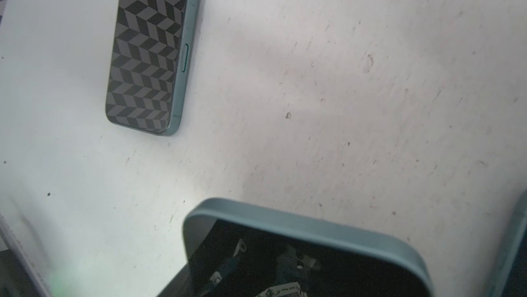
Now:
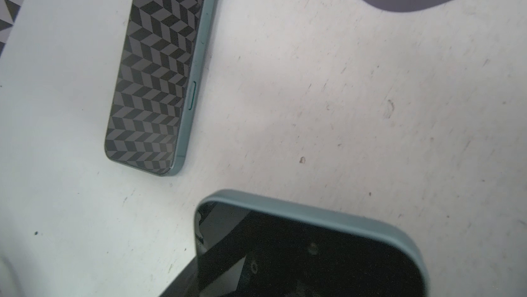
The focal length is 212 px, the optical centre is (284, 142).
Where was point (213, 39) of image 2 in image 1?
[204, 2]
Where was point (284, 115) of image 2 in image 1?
[272, 74]
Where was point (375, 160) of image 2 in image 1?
[353, 112]
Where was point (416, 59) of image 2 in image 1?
[395, 14]
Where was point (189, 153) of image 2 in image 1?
[184, 114]
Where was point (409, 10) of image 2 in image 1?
out of view
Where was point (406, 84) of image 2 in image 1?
[384, 39]
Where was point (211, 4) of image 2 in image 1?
out of view
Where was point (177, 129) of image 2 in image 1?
[172, 92]
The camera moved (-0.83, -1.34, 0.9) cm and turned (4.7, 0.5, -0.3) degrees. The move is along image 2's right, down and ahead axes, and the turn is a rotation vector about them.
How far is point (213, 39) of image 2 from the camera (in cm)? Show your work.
Match in image 1: (204, 2)
Lens distortion: small, but non-square pixels can throw off triangulation
Estimated depth ≈ 14.4 cm
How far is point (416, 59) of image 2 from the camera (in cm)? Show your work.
Match in image 1: (395, 14)
Lens distortion: small, but non-square pixels can throw off triangulation
Estimated depth ≈ 10.1 cm
